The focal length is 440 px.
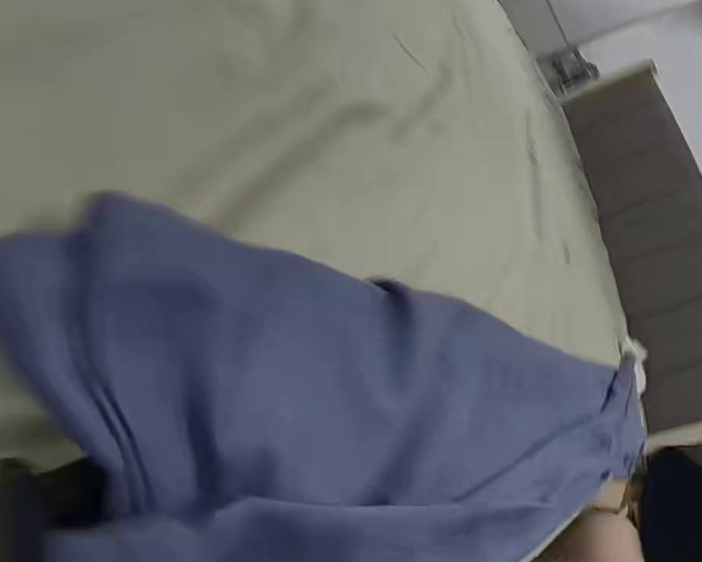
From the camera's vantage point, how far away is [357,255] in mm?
196

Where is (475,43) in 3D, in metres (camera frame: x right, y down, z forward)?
(0.168, -0.334, 0.542)

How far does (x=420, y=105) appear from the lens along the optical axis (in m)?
0.30

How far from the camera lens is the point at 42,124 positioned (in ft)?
0.32

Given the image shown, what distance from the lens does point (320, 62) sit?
21.3 centimetres

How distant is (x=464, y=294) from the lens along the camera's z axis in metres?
0.28

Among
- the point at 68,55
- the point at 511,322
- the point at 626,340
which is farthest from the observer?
the point at 626,340

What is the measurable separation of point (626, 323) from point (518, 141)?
73.3 cm

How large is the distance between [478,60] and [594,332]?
45.3cm

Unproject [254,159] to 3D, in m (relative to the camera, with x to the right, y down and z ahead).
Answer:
(-0.037, -0.045, 0.160)

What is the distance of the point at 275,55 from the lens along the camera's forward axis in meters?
0.18

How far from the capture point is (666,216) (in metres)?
0.98

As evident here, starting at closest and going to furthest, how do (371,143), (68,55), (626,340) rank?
1. (68,55)
2. (371,143)
3. (626,340)

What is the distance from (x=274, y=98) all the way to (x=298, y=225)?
0.190 ft

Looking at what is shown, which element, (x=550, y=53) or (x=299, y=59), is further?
(x=550, y=53)

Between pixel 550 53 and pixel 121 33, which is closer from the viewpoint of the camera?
pixel 121 33

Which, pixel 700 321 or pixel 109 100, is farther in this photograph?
pixel 700 321

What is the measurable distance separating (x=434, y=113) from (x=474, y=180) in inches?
2.75

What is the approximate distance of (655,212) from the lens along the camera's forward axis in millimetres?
1009

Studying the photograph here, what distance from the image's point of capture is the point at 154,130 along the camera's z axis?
0.418 ft

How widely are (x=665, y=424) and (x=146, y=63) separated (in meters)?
1.21

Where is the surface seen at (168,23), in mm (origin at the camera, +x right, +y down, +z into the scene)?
(-72, -93, 139)

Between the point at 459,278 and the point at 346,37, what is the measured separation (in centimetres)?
16.8
